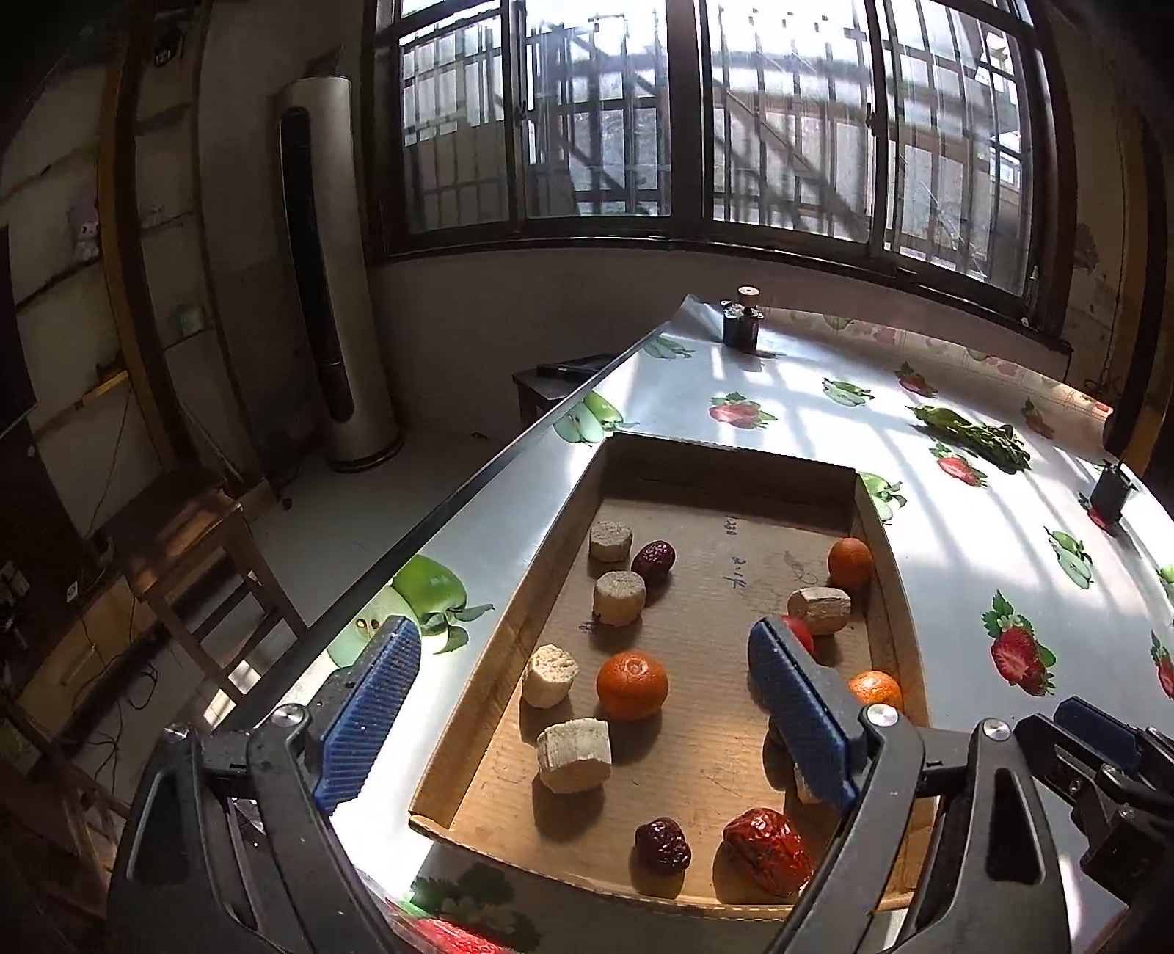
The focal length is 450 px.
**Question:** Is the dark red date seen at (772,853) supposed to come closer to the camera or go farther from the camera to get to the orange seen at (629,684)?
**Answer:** Farther.

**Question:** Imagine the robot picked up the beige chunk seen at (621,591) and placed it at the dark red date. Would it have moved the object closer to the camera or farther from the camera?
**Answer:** Closer.

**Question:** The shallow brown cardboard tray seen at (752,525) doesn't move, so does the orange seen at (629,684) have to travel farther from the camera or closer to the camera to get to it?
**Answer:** Farther.

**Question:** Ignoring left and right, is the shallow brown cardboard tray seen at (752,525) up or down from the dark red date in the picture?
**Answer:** Up.

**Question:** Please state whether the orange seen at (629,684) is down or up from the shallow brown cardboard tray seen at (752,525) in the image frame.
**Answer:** Down.

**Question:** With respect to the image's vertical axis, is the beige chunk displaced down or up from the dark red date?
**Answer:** Up.

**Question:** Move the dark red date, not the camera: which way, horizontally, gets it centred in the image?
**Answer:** Left.

